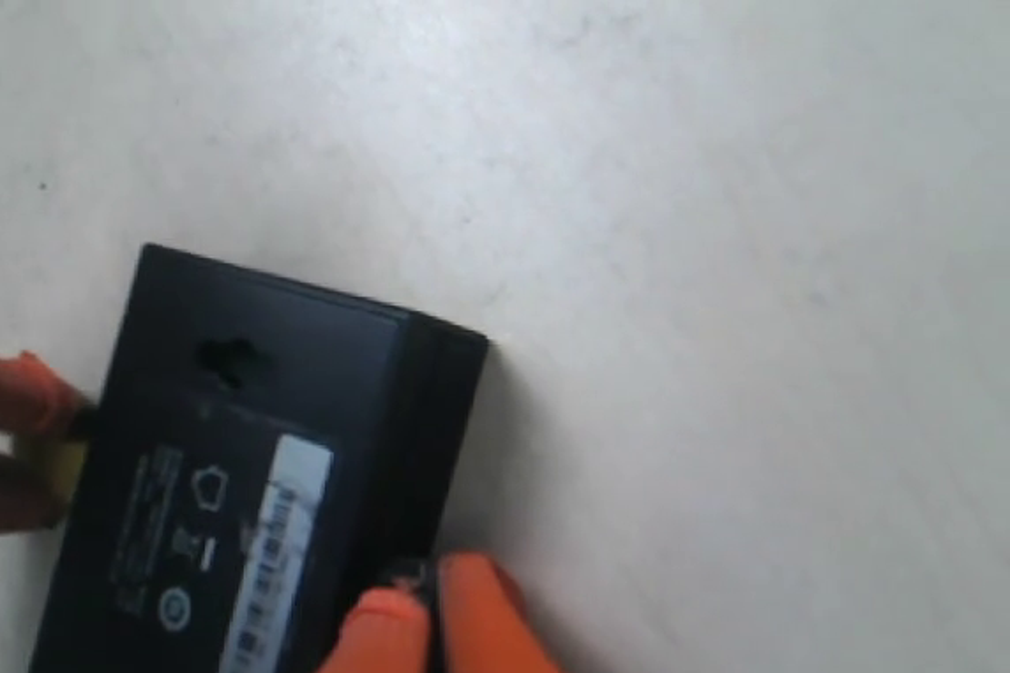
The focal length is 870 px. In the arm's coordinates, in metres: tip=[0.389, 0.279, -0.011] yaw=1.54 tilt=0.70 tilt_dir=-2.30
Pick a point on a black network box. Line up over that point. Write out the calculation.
Black network box: pixel (281, 419)
Where the gripper would land: (438, 617)
Offset right in the image ≈ -0.011 m
Offset up in the image ≈ 0.027 m
Image right, in the arm's axes = (cos(yaw), sin(yaw)) = (cos(1.54), sin(1.54)) = (0.031, 1.000)
Image up, in the arm's axes = (-sin(yaw), cos(yaw)) = (-1.000, 0.031)
Move = offset right * image right + offset up * image up = -0.011 * (0.031, 1.000) + 0.027 * (-1.000, 0.031) = (-0.027, -0.010) m
Target = tip + move = (0.389, 0.279) + (-0.027, -0.010) = (0.362, 0.269) m
Distance to move = sqrt((-0.027)^2 + (-0.010)^2) = 0.029 m
Lined up before the move (within 0.02 m)? 0.029 >= 0.02, so no
